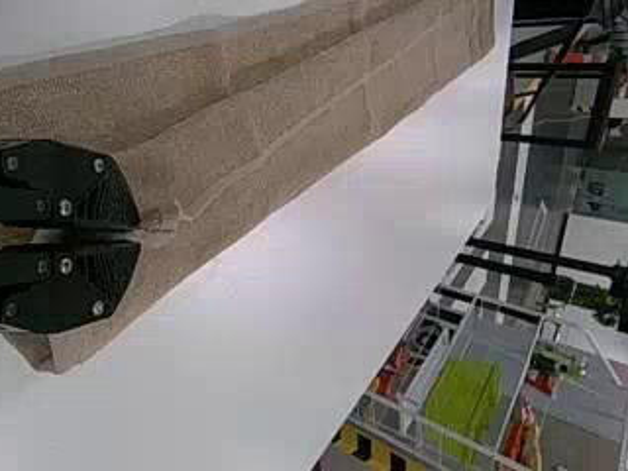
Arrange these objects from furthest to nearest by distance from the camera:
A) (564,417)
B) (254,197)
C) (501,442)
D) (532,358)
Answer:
(564,417) > (532,358) > (501,442) > (254,197)

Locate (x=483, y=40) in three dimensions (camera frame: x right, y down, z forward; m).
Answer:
(0.273, -0.317, 0.707)

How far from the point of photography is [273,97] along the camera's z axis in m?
0.355

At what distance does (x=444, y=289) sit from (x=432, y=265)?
4.989 feet

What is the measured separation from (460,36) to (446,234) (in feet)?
1.170

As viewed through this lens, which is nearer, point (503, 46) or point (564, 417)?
point (503, 46)

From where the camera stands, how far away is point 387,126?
20.30 inches

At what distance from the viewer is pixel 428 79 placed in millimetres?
590

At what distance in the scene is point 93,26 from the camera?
22.9cm

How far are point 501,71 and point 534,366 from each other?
1.359 m

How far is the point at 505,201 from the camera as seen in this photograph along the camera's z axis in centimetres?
556.2

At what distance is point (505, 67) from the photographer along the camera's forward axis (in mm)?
933

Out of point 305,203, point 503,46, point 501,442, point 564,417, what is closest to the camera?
point 305,203

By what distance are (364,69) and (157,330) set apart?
332mm

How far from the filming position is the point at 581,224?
10.103 m

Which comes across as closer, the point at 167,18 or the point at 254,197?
the point at 167,18

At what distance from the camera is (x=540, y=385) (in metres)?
1.792

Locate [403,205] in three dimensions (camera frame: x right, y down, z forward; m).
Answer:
(0.131, -0.045, 0.647)

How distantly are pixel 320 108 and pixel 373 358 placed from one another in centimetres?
42.3

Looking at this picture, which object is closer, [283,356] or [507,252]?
[283,356]

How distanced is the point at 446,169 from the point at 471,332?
1797 millimetres

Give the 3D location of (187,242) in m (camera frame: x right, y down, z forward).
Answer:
(-0.095, 0.005, 0.312)

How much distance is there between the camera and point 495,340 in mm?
2309
